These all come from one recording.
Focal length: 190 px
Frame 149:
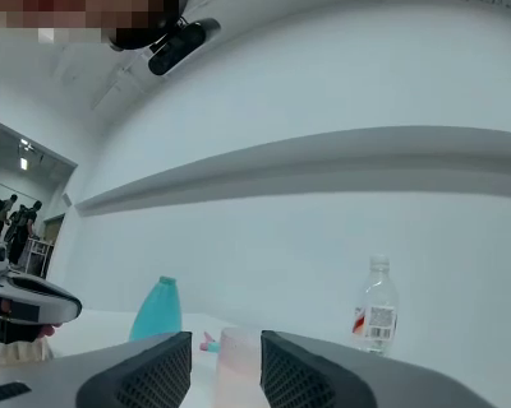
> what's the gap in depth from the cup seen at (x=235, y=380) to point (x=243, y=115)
34.7 inches
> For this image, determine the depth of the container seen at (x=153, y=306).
8.7 inches
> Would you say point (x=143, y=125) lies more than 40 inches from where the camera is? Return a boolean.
True
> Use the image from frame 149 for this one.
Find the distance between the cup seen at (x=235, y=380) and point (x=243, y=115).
42.7 inches
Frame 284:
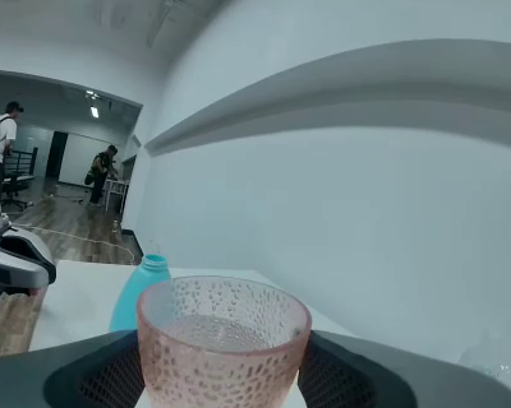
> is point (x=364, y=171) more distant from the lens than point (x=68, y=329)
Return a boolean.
True
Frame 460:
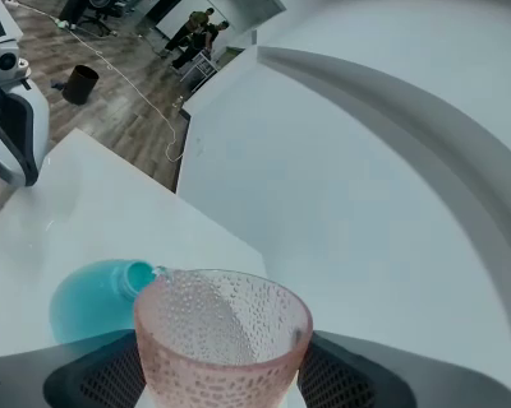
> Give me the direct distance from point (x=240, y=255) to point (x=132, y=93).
101.0 inches
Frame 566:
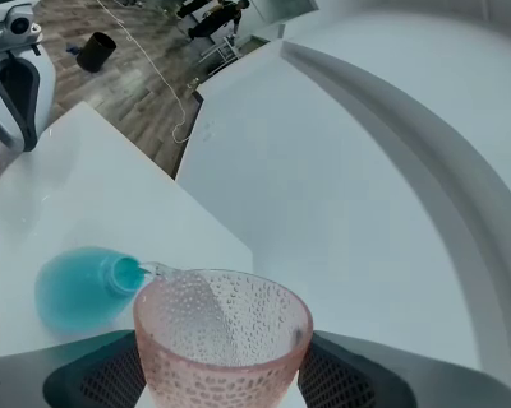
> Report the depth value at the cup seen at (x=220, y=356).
3.5 inches
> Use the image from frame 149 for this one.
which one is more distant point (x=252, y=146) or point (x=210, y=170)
Point (x=210, y=170)
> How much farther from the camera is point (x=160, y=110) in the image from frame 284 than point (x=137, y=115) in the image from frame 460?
19.7 inches
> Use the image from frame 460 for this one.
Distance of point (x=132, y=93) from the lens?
78.4 inches
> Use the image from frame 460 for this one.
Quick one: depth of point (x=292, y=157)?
37.8 inches
